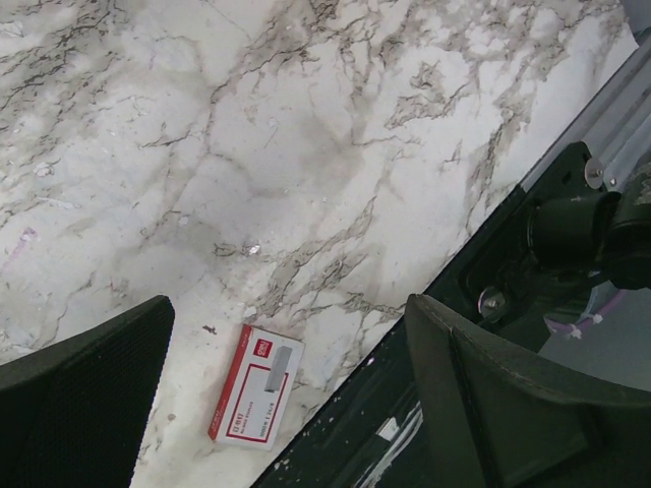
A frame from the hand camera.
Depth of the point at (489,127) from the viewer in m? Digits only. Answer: 0.371
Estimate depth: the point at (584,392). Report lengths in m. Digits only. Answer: 0.068
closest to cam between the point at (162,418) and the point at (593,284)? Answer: point at (162,418)
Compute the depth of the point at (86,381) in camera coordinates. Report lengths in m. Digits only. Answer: 0.089
